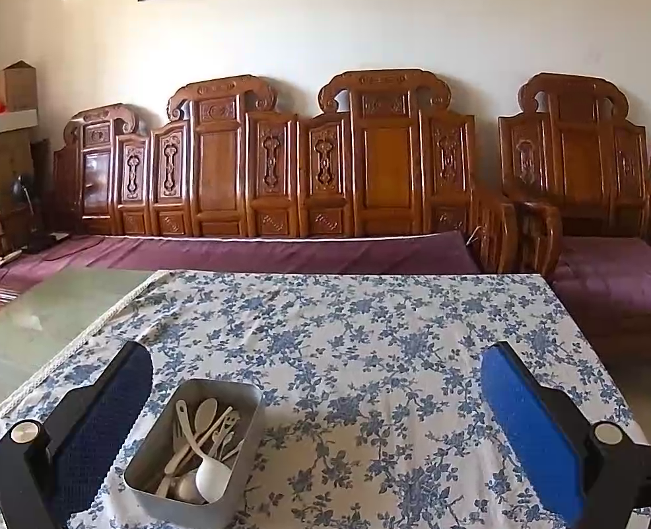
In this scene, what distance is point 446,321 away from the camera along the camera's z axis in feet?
2.452

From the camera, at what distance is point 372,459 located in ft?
1.513

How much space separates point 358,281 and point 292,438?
19.42 inches

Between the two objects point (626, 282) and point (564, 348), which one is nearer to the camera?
point (564, 348)

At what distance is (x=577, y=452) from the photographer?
0.221ft

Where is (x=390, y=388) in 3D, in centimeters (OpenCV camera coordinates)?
(9.8, 18.7, 58.8)

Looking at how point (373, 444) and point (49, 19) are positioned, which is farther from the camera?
point (49, 19)

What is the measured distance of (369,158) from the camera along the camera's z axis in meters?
1.542

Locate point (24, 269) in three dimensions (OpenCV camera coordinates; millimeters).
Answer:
(-1269, 48, 1375)

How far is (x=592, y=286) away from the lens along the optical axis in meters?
0.962

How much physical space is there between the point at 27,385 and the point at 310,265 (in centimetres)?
93.0

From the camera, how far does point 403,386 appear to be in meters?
0.590

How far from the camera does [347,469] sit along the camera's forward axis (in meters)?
0.450

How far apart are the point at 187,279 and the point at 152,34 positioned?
134.3cm

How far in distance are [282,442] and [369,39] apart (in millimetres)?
1502

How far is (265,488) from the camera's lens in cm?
42.4

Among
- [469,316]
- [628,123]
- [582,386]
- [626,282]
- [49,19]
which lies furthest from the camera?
[49,19]

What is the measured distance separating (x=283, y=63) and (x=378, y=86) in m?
0.419

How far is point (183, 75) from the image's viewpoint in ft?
5.365

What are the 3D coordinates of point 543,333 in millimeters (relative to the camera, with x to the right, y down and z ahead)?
(405, 133, 673)

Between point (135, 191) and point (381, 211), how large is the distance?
115.2cm

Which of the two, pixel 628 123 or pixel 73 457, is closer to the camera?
pixel 73 457

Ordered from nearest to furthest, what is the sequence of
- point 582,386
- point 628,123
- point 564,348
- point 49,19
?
point 582,386 < point 564,348 < point 628,123 < point 49,19
